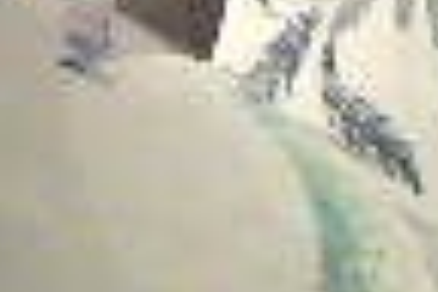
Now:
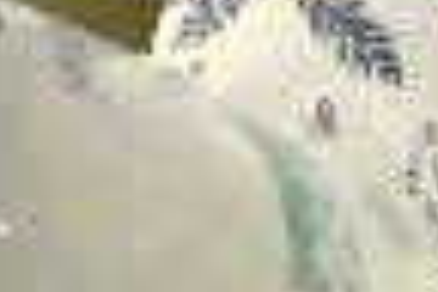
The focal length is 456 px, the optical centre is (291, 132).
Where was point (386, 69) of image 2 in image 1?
[406, 179]
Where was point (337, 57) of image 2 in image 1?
[362, 167]
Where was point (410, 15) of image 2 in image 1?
[425, 132]
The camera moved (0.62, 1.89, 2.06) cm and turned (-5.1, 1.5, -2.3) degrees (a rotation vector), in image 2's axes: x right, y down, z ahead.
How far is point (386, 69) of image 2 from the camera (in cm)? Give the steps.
Same point in image 1: (406, 179)
Lens distortion: small
Without the rotation = (406, 179) rotated by (5.1, -1.5, 2.3) degrees = (392, 142)
Shift in y = 142 - 69 = 73 px
Pixels from centre = 142 - 132 = 10 px
Depth = (focal length * move down - pixels from centre * move ahead) / shift = (456 * 1.89 - 10 * 2.06) / 73 = (861.84 - 20.6) / 73 = 841.24 / 73 = 11.5 cm
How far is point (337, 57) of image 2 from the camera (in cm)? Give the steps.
Same point in image 1: (362, 167)
Lens distortion: small
Without the rotation = (362, 167) rotated by (5.1, -1.5, 2.3) degrees = (349, 129)
Shift in y = 129 - 57 = 72 px
Pixels from centre = 129 - 132 = -3 px
Depth = (focal length * move down - pixels from centre * move ahead) / shift = (456 * 1.89 - (-3) * 2.06) / 72 = (861.84 - (-6.18)) / 72 = 868.02 / 72 = 12.1 cm
